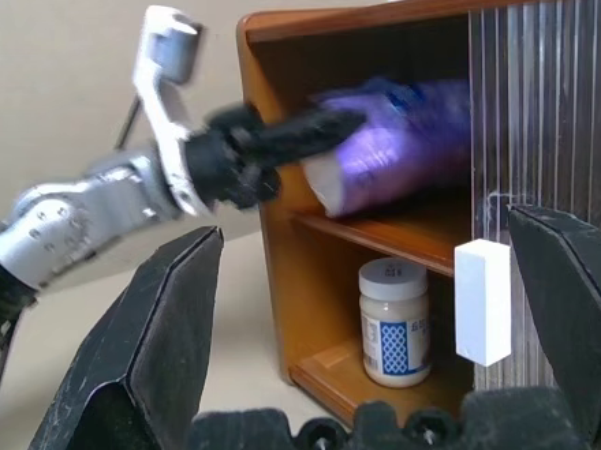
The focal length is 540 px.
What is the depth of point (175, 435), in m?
0.077
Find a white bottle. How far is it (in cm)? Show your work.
Location: (395, 327)
Edges: (362, 324), (427, 321)
Span in the image = sqrt((427 - 362)^2 + (324 - 321)^2) = 65 px
Actual span: about 5.0 cm
Depth = focal length * actual span / span in the image = 540 * 5.0 / 65 = 41.5 cm
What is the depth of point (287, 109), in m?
0.416
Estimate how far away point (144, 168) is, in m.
0.333
